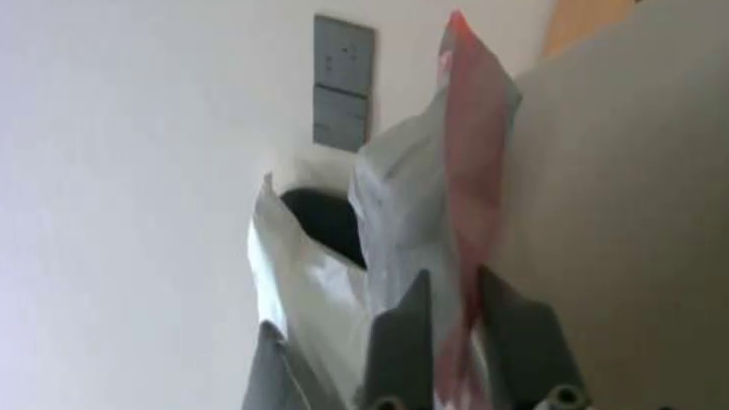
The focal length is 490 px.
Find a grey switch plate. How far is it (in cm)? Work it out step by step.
Pixel: (344, 45)
Edges: (315, 54), (373, 58)
Size in the image = √((373 - 315)² + (58 - 54)²) = 58 px
Real size ≈ 9.1 cm
Distance from the camera = focal length · real size / size in the image = 490 · 9.1 / 58 = 76.9 cm
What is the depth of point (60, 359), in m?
1.326
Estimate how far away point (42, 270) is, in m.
1.101
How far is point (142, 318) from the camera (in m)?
1.162
